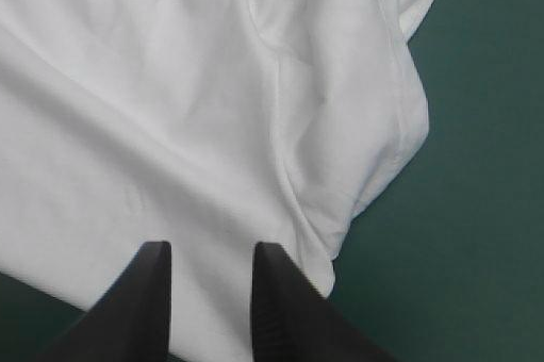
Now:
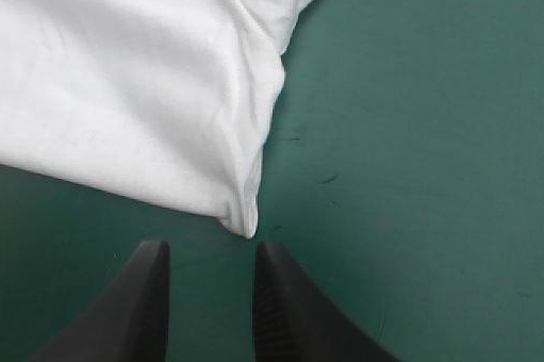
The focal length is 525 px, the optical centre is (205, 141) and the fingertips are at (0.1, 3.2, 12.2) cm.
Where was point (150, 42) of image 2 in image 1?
[218, 226]
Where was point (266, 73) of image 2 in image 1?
[318, 278]
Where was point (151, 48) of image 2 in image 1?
[219, 231]
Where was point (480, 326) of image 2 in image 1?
out of view
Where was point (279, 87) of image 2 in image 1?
[328, 292]
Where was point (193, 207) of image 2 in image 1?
out of view
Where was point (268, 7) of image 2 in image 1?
[326, 222]
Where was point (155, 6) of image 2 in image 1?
[227, 196]
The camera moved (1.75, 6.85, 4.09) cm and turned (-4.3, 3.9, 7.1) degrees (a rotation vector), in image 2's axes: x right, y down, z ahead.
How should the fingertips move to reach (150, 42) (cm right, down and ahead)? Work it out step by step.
Match in image 1: (218, 226)
Lens distortion: small
With the camera's turn undone = (218, 226) rotated by (4.3, -3.9, -7.1) degrees = (190, 186)
Shift in y = 186 - 42 = 144 px
Pixels from centre = 186 - 141 = 45 px
Depth = (focal length * move down - pixels from centre * move ahead) / shift = (525 * 6.85 - 45 * 4.09) / 144 = (3596.25 - 184.05) / 144 = 3412.2 / 144 = 23.7 cm
Right of the camera = (x - centre x) * depth / focal length = (150 - 205) * 23.7 / 525 = -2.5 cm
Down from the camera = (y - centre y) * depth / focal length = (42 - 141) * 23.7 / 525 = -4.5 cm
From the fingertips = (right, down, depth) - fingertips = (-2.5, -4.5, 23.7) - (0.1, 3.2, 12.2) = (-2.6, -7.7, 11.5) cm
Would the fingertips close on that exact spot? no
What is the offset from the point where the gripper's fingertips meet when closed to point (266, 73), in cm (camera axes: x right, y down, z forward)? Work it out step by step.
Match in image 1: (318, 278)
Lens distortion: small
With the camera's turn undone = (318, 278) rotated by (4.3, -3.9, -7.1) degrees = (293, 223)
Shift in y = 223 - 73 = 150 px
Pixels from centre = 223 - 141 = 82 px
Depth = (focal length * move down - pixels from centre * move ahead) / shift = (525 * 6.85 - 82 * 4.09) / 150 = (3596.25 - 335.38) / 150 = 3260.87 / 150 = 21.7 cm
Right of the camera = (x - centre x) * depth / focal length = (266 - 205) * 21.7 / 525 = 2.5 cm
Down from the camera = (y - centre y) * depth / focal length = (73 - 141) * 21.7 / 525 = -2.8 cm
From the fingertips = (right, down, depth) - fingertips = (2.5, -2.8, 21.7) - (0.1, 3.2, 12.2) = (2.4, -6.0, 9.5) cm
Would the fingertips close on that exact spot? no
